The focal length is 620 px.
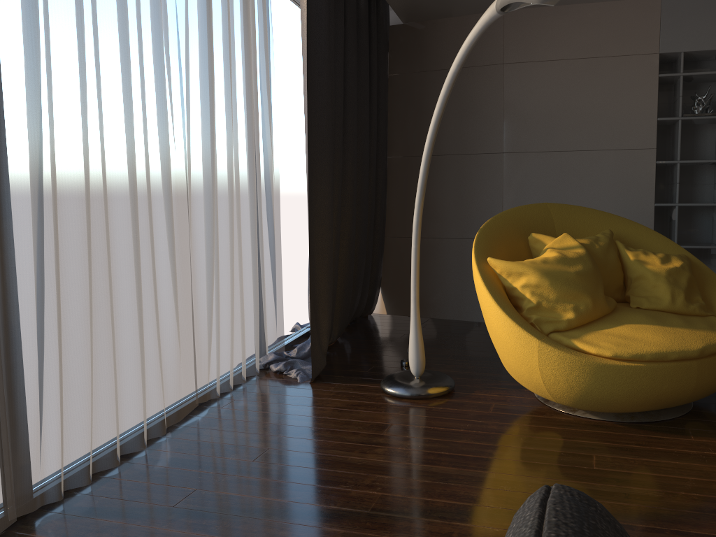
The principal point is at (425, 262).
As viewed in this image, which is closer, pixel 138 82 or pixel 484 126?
pixel 138 82

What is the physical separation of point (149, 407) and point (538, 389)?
66.8 inches

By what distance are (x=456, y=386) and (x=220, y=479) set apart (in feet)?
4.79

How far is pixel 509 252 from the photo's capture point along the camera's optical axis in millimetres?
3291

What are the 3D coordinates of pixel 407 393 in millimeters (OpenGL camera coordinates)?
(-92, -675, -3172)

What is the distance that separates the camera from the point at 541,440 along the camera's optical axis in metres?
2.63

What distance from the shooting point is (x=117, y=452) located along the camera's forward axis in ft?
7.76

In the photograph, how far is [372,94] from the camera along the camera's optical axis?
474 cm

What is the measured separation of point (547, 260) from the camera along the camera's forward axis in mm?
2998

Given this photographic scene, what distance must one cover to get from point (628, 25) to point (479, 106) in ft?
4.13

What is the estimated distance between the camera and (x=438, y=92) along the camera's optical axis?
5.11 metres

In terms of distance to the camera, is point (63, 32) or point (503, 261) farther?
point (503, 261)

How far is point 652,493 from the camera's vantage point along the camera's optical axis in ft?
7.06

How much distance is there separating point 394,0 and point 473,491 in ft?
12.0

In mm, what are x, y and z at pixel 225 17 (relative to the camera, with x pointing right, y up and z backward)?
(-1029, 1259, -3166)

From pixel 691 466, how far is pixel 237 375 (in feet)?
7.61

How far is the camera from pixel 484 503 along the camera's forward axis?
2.09 metres

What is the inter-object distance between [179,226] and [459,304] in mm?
2836

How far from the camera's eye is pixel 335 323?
434cm

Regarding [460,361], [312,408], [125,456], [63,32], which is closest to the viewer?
[63,32]

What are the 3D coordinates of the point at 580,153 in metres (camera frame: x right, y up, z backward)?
(1.20, 0.85, -4.78)

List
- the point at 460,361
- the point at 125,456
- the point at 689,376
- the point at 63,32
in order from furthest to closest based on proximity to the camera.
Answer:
the point at 460,361, the point at 689,376, the point at 125,456, the point at 63,32

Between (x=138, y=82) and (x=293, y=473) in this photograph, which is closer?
(x=293, y=473)
